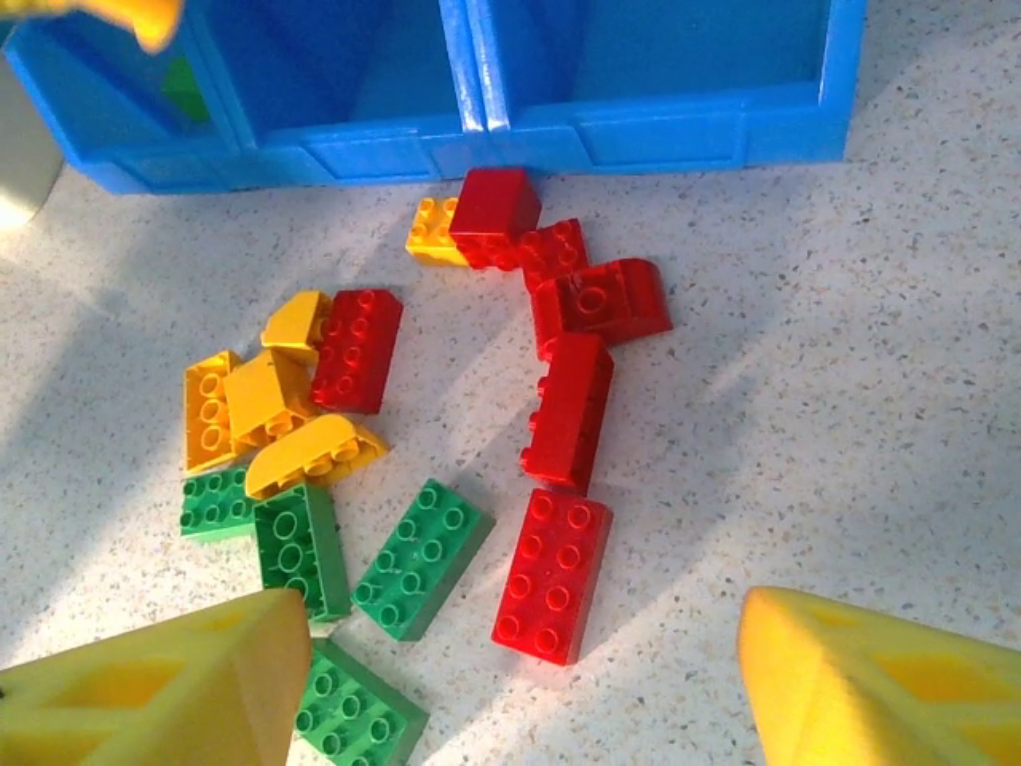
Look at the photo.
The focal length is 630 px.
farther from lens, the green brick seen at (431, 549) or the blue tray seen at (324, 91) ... the blue tray
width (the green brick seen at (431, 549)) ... 3 cm
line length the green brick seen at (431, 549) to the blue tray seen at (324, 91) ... 29 cm
